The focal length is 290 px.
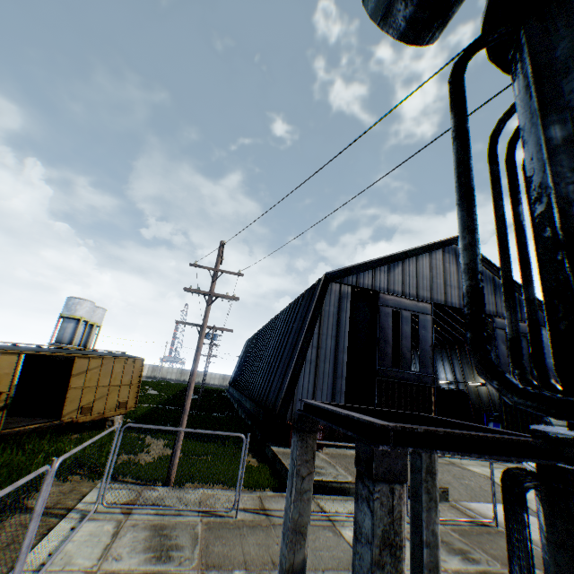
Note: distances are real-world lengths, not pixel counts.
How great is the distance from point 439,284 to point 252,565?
22024 mm

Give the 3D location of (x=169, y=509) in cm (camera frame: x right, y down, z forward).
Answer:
(-337, 642, 827)

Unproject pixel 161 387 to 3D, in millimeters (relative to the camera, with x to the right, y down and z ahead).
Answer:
(-21252, 17139, 48750)

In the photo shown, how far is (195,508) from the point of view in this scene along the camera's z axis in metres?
8.16

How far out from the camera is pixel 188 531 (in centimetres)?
730

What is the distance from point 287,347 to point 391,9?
68.4ft

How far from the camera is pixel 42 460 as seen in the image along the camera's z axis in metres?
9.52

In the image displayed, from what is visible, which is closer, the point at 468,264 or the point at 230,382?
the point at 468,264

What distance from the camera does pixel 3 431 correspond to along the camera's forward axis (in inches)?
452

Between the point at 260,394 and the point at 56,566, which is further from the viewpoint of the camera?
the point at 260,394

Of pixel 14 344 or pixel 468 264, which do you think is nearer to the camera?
pixel 468 264

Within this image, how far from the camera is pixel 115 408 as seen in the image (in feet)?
55.8

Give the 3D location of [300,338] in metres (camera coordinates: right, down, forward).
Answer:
(0.93, 3.45, 19.22)

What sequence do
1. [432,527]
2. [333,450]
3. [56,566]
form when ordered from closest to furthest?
[432,527], [56,566], [333,450]

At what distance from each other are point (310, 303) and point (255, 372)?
15.2 metres

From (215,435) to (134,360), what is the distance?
7091 millimetres

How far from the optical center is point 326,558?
22.7 ft

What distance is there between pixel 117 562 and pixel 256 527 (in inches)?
137

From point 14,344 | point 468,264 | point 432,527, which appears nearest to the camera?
point 468,264

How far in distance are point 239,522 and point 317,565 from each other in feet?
8.28

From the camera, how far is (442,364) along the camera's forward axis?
1531 inches

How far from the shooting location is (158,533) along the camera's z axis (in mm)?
7051

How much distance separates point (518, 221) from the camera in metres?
2.48
